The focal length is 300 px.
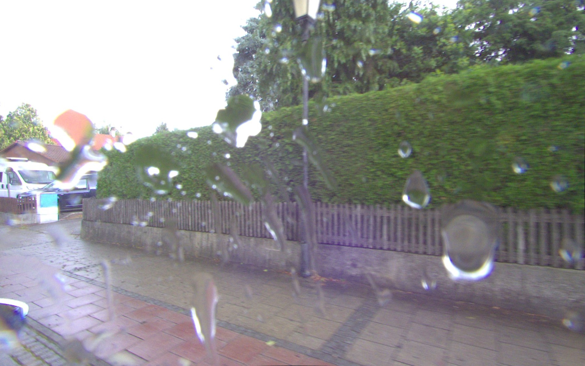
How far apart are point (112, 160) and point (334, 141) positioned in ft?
22.0

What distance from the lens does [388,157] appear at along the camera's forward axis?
3805mm

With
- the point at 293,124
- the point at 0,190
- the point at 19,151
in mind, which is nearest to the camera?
the point at 293,124

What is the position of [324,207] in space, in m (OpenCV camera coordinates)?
(0.46, 0.27, 4.39)

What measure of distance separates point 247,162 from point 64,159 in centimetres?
1877

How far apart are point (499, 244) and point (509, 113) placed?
136cm

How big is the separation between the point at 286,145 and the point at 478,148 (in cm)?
258

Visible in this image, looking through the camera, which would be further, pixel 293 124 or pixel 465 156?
pixel 293 124

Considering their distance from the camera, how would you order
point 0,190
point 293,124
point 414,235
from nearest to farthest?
1. point 414,235
2. point 293,124
3. point 0,190

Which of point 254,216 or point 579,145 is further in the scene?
point 254,216

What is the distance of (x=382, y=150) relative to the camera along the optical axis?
12.8 feet

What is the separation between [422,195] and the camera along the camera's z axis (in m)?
3.62

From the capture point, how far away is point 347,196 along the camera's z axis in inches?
163

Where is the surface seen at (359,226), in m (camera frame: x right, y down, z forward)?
(0.91, 0.50, 4.08)

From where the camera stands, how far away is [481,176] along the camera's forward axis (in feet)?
10.8

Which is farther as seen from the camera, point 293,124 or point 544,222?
point 293,124

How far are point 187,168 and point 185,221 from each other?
1.06m

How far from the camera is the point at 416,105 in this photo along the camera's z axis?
366cm

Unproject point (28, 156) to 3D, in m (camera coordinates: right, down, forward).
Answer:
(-16.51, -1.90, 18.70)

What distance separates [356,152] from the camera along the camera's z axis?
4042 mm

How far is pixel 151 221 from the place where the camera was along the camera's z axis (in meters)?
6.72

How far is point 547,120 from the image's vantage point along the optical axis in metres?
3.01

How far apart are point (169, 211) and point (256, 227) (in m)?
2.39
